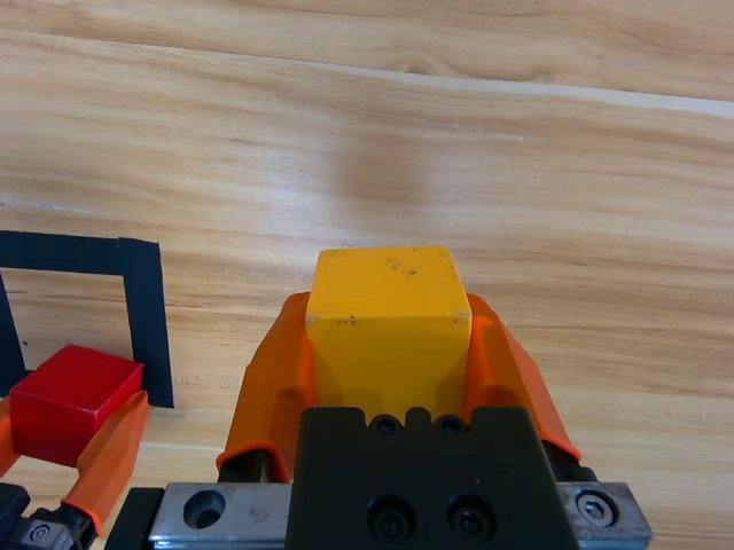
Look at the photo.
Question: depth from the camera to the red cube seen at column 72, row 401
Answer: 8.1 inches.

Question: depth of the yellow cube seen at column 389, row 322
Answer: 4.4 inches.

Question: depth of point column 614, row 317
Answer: 9.4 inches.

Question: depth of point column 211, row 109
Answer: 7.7 inches.

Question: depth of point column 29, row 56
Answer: 7.3 inches.

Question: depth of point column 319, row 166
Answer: 8.1 inches.

